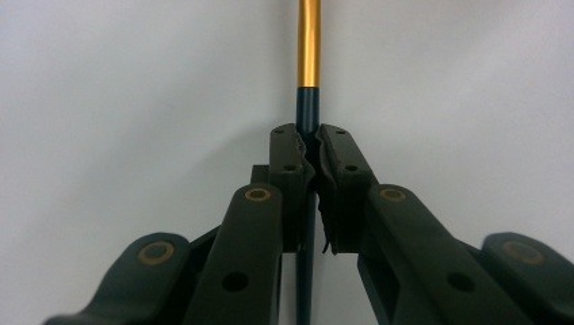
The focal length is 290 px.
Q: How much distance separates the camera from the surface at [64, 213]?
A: approx. 11.5 centimeters
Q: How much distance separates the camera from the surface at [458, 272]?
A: approx. 5.2 centimeters
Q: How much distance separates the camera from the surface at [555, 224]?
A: approx. 12.3 centimeters
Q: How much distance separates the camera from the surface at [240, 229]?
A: approx. 6.2 centimeters
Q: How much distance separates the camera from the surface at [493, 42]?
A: approx. 11.6 centimeters
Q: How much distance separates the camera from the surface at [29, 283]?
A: approx. 11.6 centimeters
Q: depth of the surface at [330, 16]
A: approx. 11.3 centimeters
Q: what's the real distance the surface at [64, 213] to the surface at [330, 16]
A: approx. 12.9 centimeters
